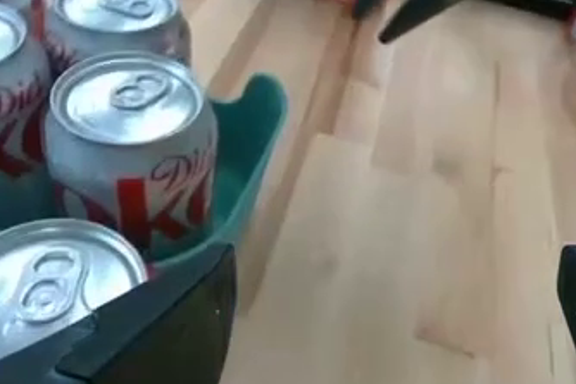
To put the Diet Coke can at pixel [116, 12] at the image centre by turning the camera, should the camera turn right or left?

Left

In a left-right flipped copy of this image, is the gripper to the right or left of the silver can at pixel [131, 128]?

Left

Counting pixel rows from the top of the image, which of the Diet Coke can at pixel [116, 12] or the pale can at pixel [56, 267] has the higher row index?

The pale can

